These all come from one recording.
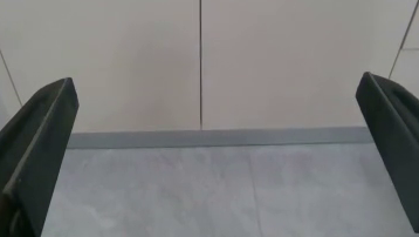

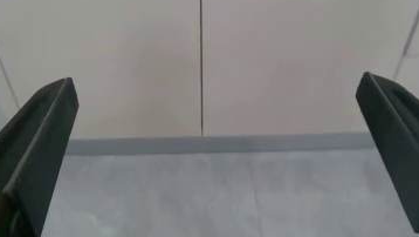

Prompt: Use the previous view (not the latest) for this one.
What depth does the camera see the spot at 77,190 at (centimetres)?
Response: 93.7

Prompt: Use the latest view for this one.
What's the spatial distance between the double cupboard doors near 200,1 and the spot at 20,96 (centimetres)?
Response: 44.6

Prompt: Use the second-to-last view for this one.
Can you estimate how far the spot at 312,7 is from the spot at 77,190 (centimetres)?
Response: 68.0

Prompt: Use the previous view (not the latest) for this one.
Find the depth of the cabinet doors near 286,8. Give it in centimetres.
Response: 72.0

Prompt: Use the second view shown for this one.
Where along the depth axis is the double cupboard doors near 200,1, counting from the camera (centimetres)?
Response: 68.5

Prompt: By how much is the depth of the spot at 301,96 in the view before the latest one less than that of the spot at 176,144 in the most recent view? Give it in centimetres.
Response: 14.1

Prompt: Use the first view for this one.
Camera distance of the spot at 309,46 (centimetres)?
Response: 78.3

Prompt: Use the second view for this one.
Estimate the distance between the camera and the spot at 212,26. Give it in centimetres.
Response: 72.0

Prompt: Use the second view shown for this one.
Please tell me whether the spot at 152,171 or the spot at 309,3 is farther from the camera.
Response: spot at 152,171

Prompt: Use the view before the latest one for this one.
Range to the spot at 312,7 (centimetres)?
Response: 72.2

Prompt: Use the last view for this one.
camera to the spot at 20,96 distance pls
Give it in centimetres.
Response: 81.1

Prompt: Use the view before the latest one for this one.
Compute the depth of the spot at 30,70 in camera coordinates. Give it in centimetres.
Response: 78.4

